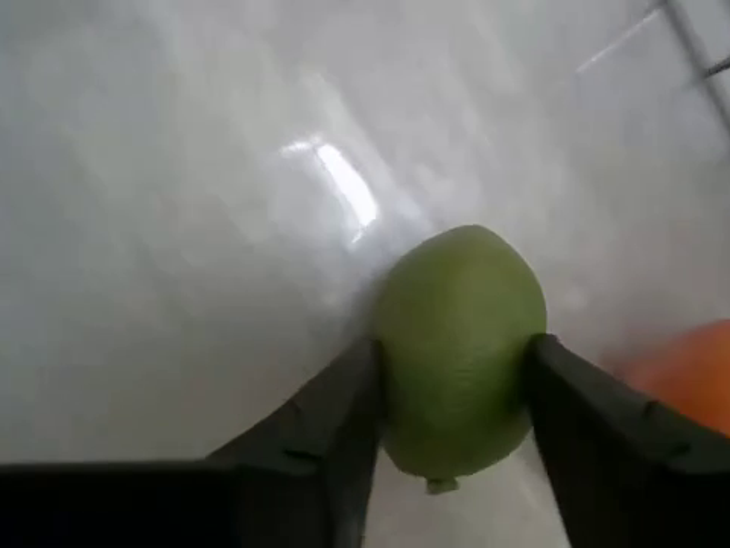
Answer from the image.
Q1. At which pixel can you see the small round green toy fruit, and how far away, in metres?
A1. (x=457, y=349), 0.102 meters

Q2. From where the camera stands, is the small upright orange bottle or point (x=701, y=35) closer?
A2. small upright orange bottle not found

